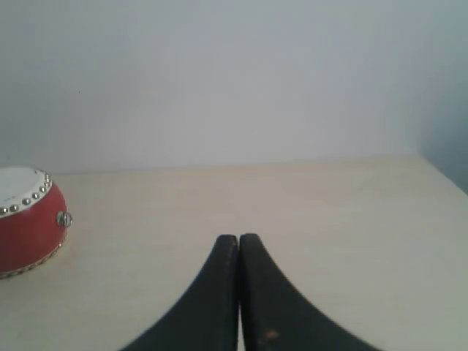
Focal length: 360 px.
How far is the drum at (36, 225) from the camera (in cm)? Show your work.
True size ≈ 12.8 cm
Opposite edges: (36, 169), (36, 266)
Size in pixels = 266 − 169 = 97 px
Distance = focal length × true size / size in pixels = 360 × 12.8 / 97 = 47.5 cm
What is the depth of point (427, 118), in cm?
65.1
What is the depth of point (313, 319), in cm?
7.0
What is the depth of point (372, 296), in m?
0.412
